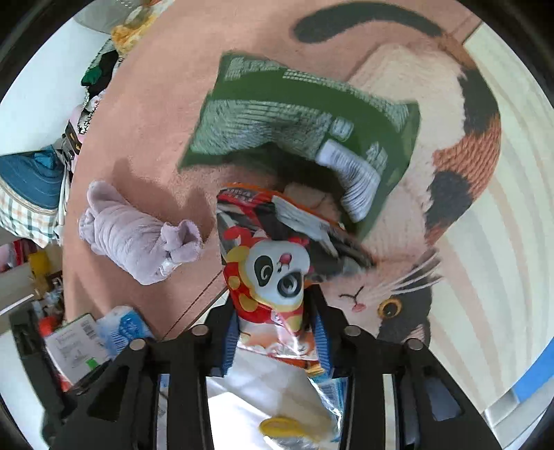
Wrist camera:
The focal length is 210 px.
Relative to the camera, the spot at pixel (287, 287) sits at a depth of 8.7 centimeters.
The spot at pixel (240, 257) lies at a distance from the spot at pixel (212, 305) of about 6.8 centimeters.
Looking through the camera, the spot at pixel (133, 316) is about 16.5 centimeters away.
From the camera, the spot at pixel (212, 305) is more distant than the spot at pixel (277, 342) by 4.3 centimeters.
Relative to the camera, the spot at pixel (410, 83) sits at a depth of 7.6 centimeters.
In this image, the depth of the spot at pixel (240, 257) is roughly 9.2 centimeters.
